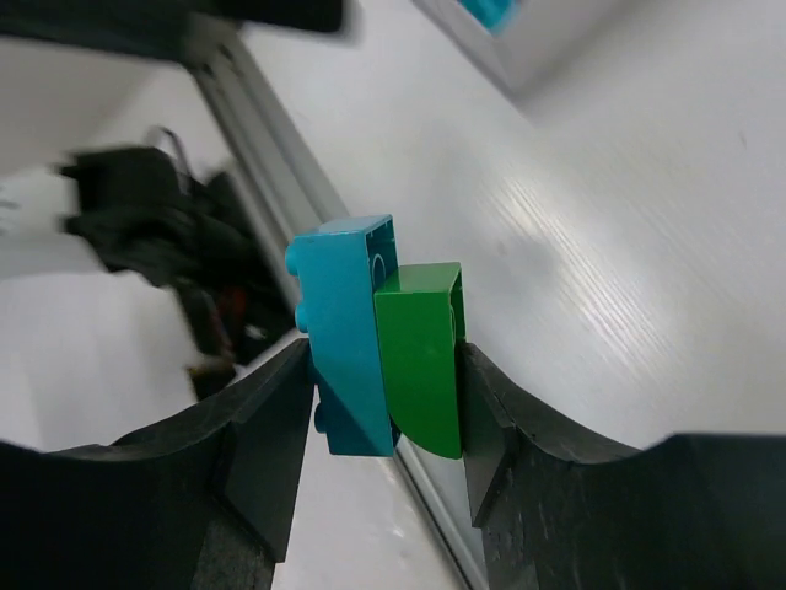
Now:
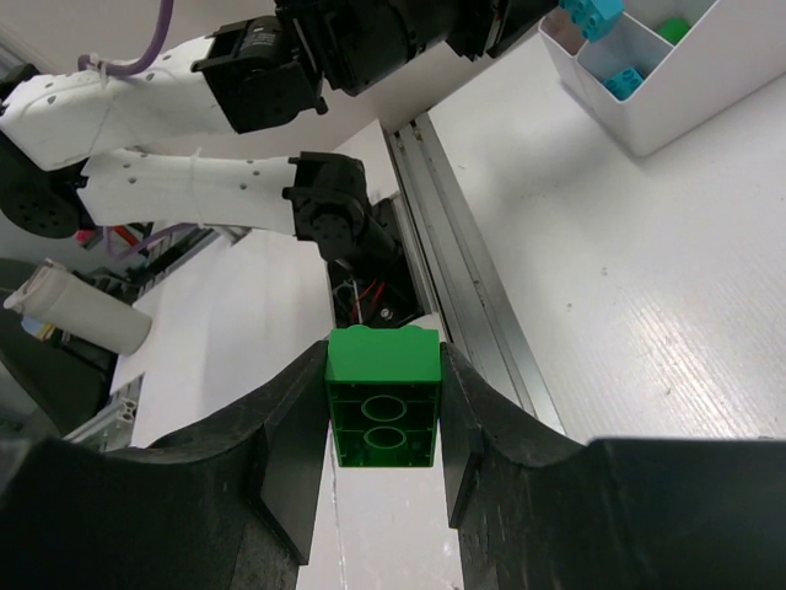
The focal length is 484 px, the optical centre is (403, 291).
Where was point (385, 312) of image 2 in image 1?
[251, 330]
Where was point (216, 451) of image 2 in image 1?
on the gripper
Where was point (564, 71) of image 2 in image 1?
out of view
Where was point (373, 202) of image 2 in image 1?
[204, 180]
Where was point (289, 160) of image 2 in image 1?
[57, 170]
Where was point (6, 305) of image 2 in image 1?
out of view
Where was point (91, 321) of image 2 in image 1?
out of view
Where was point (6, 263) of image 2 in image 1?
out of view
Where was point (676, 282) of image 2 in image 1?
[584, 258]
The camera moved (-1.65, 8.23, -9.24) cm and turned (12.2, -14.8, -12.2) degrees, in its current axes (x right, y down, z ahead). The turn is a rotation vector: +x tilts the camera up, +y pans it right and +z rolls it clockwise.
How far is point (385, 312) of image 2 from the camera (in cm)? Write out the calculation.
In image 1: (251, 330)
Lens distortion: small
With the camera's turn undone = (251, 330) rotated by (-12.2, 14.8, 12.2) degrees = (362, 412)
Parallax in y = 412 − 312 = 100 px
Pixels from centre = 412 − 291 = 121 px
Depth = (focal length × move down − pixels from centre × move ahead) / parallax = (484 × 8.23 − 121 × (-9.24)) / 100 = (3983.32 − (-1118.04)) / 100 = 5101.36 / 100 = 51.0 cm
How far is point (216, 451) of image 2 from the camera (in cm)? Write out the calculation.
In image 1: it moves with the camera, so can't triangulate
Depth ≈ 6.7 cm
